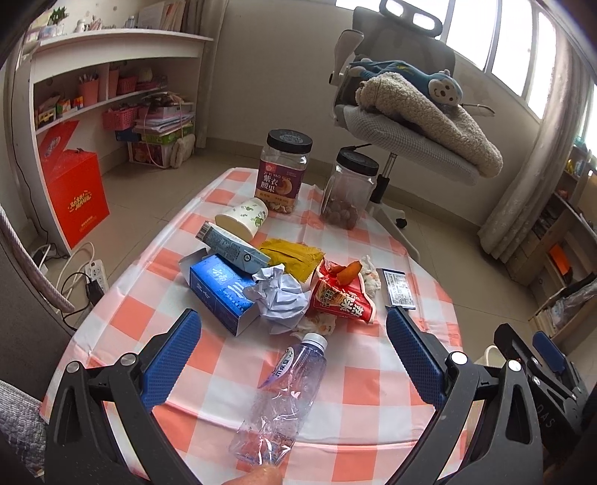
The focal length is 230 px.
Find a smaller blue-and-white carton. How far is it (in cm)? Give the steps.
Pixel: (233, 250)
Opposite edges: (227, 260), (240, 238)
Apparent span = sqrt((240 - 227)^2 + (260 - 238)^2) = 26 px
Actual span: about 3.8 cm
Distance = focal length * actual span / apparent span = 230 * 3.8 / 26 = 33.6 cm
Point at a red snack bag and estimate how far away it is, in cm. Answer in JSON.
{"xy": [341, 299], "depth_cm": 27.6}
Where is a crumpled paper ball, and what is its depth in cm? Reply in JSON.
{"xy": [280, 295], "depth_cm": 30.1}
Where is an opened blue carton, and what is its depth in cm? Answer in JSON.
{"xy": [220, 295], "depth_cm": 28.2}
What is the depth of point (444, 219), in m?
1.330
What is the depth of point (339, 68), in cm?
64.2
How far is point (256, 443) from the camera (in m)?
0.172
